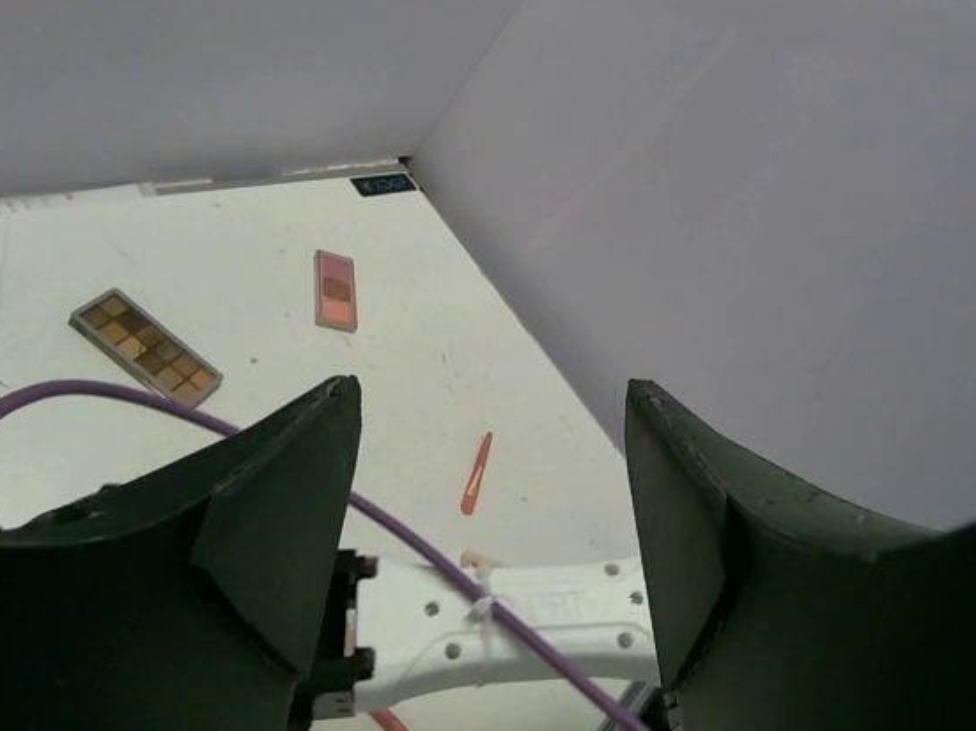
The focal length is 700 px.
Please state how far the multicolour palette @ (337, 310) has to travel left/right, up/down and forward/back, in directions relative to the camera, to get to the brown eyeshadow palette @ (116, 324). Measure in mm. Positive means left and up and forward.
[157, -13, -167]

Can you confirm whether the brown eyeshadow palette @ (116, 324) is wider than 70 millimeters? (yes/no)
no

